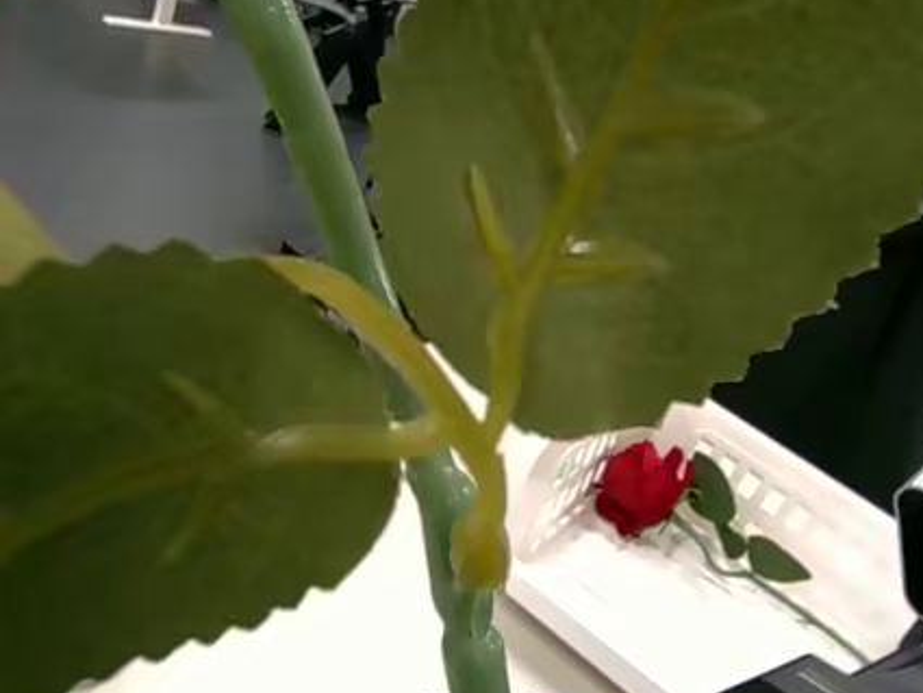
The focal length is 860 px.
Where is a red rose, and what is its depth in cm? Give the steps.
Pixel: (635, 489)
Edge pixels: (609, 521), (674, 448)
Apparent size = sqrt((674 - 609)^2 + (521 - 448)^2) = 98 px
Physical size ≈ 8.8 cm
Depth = focal length * physical size / apparent size = 860 * 8.8 / 98 = 77.2 cm
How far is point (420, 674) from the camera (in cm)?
53.2
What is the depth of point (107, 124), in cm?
308.1
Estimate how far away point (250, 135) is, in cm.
355.1
